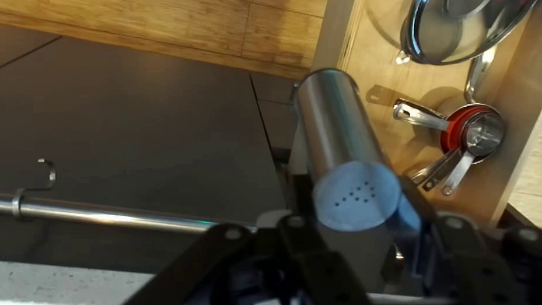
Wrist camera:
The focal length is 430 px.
What's the depth of the silver cylinder at 356,183 in this frame, in mm? Digits only.

147

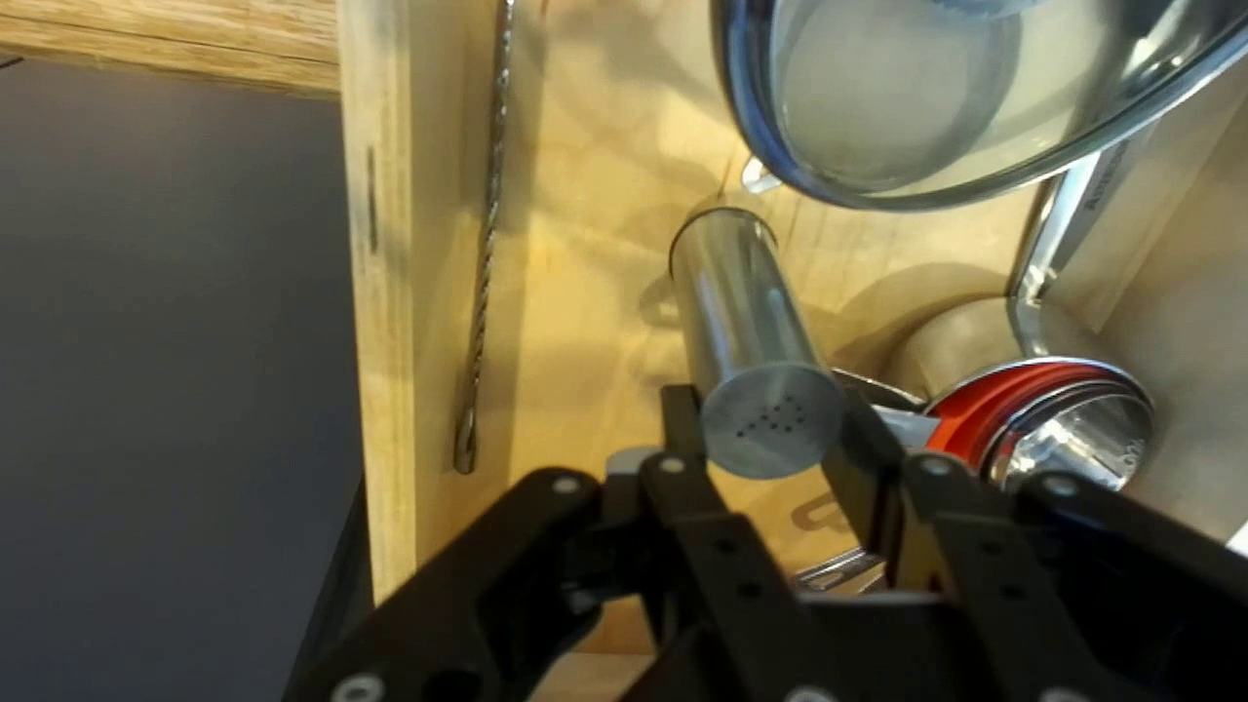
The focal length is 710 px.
What's the depth of the silver cylinder at 773,408 in this frame, in mm? Digits only.

159

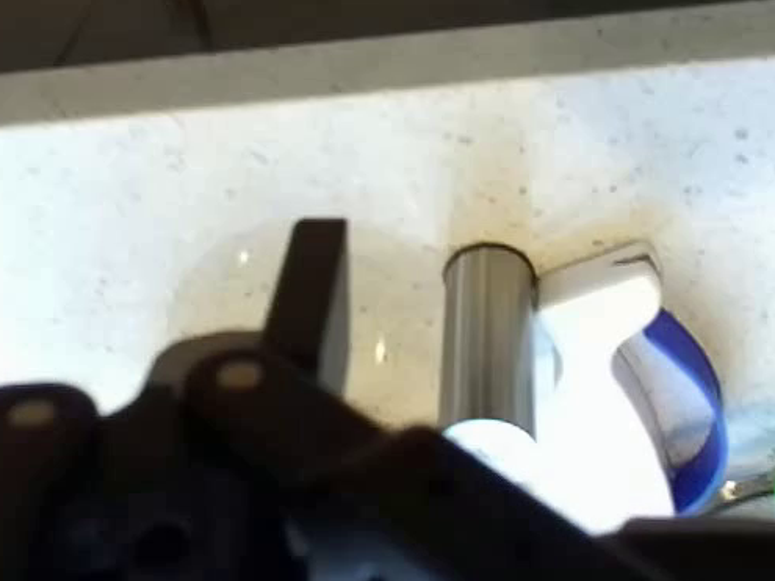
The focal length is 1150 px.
What's the depth of the silver cylinder at 487,273 in this frame, in mm? Digits only.

402

